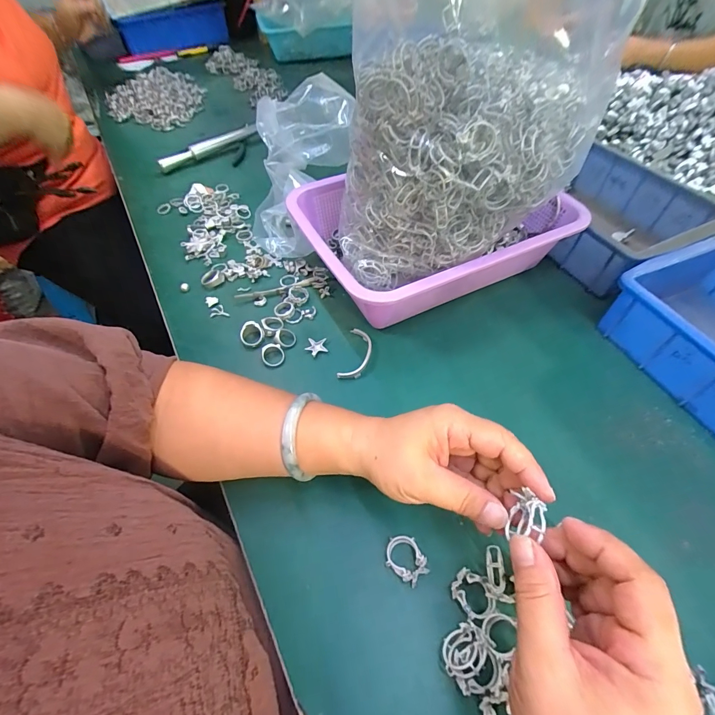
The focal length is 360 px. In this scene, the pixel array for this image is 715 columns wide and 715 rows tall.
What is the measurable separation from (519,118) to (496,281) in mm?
196

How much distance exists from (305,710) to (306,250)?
44.2 centimetres

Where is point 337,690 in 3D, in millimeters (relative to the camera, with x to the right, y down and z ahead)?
(-13, 211, 228)

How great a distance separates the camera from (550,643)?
16.1cm

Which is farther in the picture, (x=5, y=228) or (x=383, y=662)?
(x=5, y=228)

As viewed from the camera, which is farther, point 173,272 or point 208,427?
point 173,272

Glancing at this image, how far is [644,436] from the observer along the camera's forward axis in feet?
1.085

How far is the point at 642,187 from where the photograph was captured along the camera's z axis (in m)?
0.486

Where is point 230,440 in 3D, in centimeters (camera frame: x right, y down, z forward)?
(-9.5, 6.3, 27.0)

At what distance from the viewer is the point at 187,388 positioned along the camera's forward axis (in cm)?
28.1

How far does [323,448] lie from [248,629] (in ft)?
0.378

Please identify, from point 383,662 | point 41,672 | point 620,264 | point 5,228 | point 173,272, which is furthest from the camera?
point 5,228

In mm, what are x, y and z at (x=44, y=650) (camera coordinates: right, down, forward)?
(-118, 111, 136)

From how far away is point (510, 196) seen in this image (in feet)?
0.996

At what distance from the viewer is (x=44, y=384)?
0.204 meters

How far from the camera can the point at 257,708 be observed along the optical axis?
21.1cm

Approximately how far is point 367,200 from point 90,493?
0.310m

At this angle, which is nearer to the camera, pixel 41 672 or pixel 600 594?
pixel 41 672

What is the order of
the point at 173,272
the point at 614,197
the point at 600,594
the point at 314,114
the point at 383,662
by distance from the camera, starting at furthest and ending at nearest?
the point at 314,114, the point at 614,197, the point at 173,272, the point at 383,662, the point at 600,594

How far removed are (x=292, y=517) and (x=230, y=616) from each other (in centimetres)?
8.9

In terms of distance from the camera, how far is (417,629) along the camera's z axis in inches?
9.63

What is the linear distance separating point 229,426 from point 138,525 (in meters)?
0.089

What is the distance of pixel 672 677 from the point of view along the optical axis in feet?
0.458
